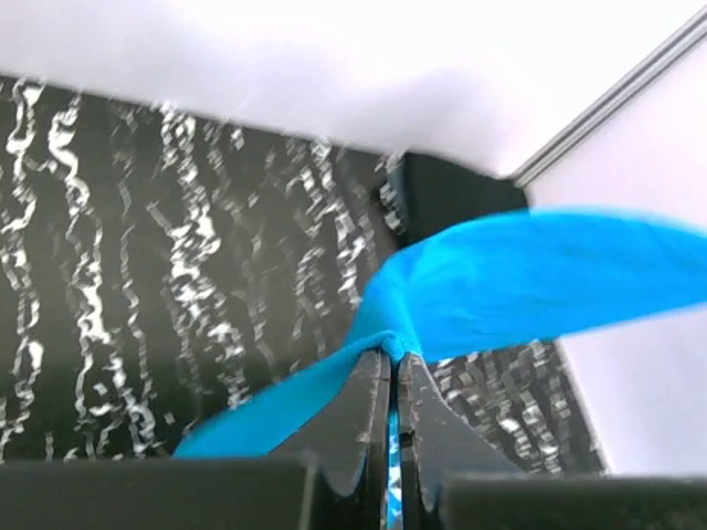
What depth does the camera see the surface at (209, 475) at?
About 3.5 centimeters.
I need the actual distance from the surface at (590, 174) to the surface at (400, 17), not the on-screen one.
About 46.4 centimeters.
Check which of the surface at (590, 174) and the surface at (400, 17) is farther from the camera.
The surface at (590, 174).
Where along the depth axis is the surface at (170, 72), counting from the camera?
About 75.0 centimeters.
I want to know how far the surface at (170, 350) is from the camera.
About 63.2 centimeters.
